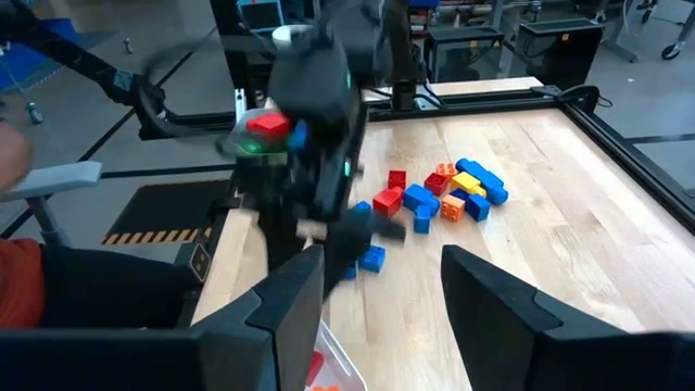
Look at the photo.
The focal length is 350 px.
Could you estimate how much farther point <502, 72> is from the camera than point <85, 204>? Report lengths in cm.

54 cm

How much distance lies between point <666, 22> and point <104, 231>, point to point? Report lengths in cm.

513 cm

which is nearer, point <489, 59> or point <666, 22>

Point <489, 59>

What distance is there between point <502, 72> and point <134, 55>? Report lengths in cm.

365 cm

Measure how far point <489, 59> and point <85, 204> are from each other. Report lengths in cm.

281 cm

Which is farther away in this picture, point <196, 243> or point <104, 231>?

Point <104, 231>

